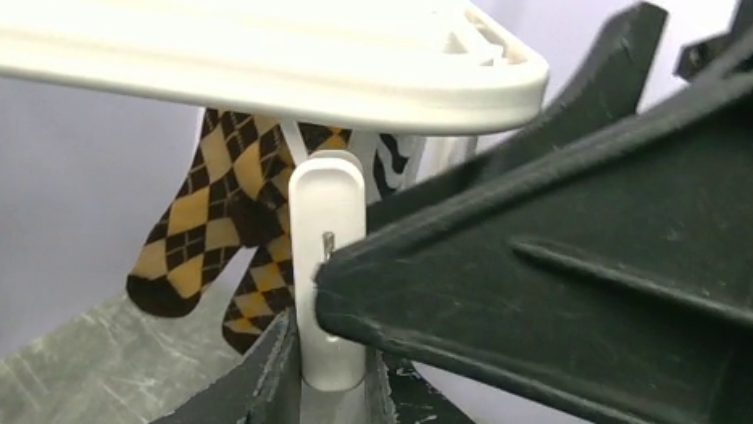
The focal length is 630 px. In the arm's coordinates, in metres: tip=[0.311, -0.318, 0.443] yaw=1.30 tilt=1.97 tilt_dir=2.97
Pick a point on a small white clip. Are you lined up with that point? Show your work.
Small white clip: pixel (328, 197)
Where the gripper would land if it went straight down: (337, 332)
Gap right in the picture: about -0.010 m
Gap up in the picture: about -0.014 m (as if seen from straight overhead; perspective puts the point's pixel above the landing spot)
Picture right, in the arm's axes = (cos(yaw), sin(yaw)) = (cos(1.30), sin(1.30)) = (0.267, 0.964)
Picture up, in the arm's axes = (-sin(yaw), cos(yaw)) = (-0.964, 0.267)
Move = gap right * picture right + gap up * picture up = -0.010 * (0.267, 0.964) + (-0.014) * (-0.964, 0.267) = (0.011, -0.013) m
New position = tip + move = (0.311, -0.318) + (0.011, -0.013) = (0.322, -0.331) m
Length of the move = sqrt(0.011^2 + (-0.013)^2) = 0.017 m
Lined up (within 0.02 m)? 0.017 < 0.02, so yes
